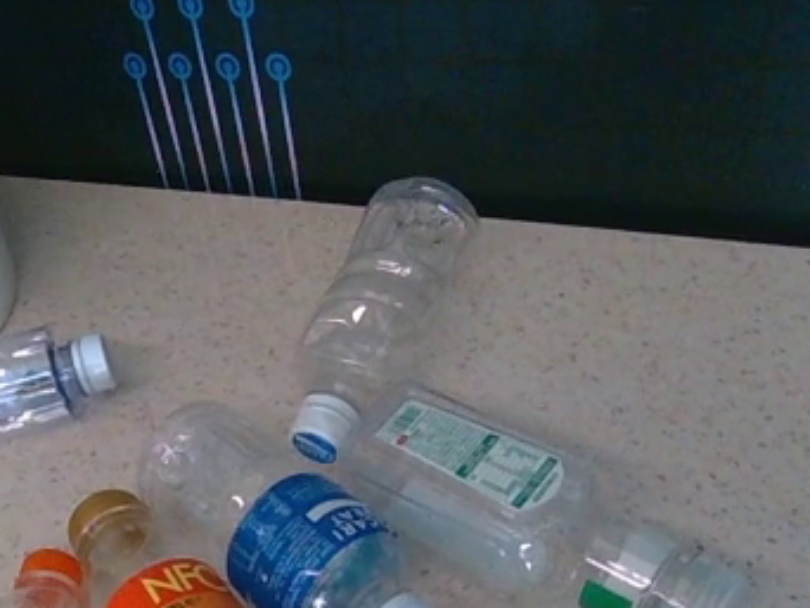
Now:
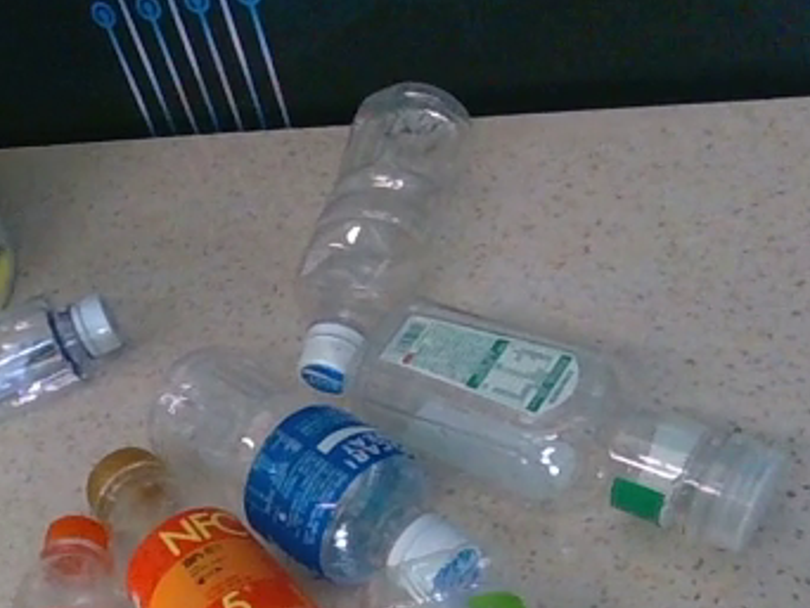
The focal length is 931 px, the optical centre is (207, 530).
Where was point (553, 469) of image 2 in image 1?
[527, 564]
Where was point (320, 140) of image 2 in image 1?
[329, 216]
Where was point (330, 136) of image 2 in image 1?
[338, 213]
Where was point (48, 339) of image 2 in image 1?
[44, 371]
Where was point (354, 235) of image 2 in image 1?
[359, 314]
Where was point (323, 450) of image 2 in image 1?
[312, 518]
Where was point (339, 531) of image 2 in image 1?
[318, 599]
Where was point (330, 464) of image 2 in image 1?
[317, 533]
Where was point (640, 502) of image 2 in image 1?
[607, 606]
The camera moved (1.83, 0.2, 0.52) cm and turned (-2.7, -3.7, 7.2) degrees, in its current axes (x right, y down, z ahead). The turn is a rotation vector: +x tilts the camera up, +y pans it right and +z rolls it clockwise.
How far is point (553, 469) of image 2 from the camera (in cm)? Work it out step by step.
Match in image 1: (527, 564)
Lens distortion: small
With the camera's turn undone = (527, 564) rotated by (2.7, 3.7, -7.2) degrees = (595, 475)
Disparity in x = 595 - 553 = 42 px
Pixels from centre = 595 - 207 = 388 px
Depth = (focal length * move right - pixels from centre * move ahead) / disparity = (931 * 1.83 - 388 * 0.52) / 42 = (1703.73 - 201.76) / 42 = 1501.97 / 42 = 35.8 cm
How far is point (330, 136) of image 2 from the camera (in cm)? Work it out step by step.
Match in image 1: (338, 213)
Lens distortion: small
With the camera's turn undone = (338, 213) rotated by (2.7, 3.7, -7.2) degrees = (358, 142)
Disparity in x = 358 - 330 = 28 px
Pixels from centre = 358 - 207 = 151 px
Depth = (focal length * move right - pixels from centre * move ahead) / disparity = (931 * 1.83 - 151 * 0.52) / 28 = (1703.73 - 78.52) / 28 = 1625.21 / 28 = 58.0 cm
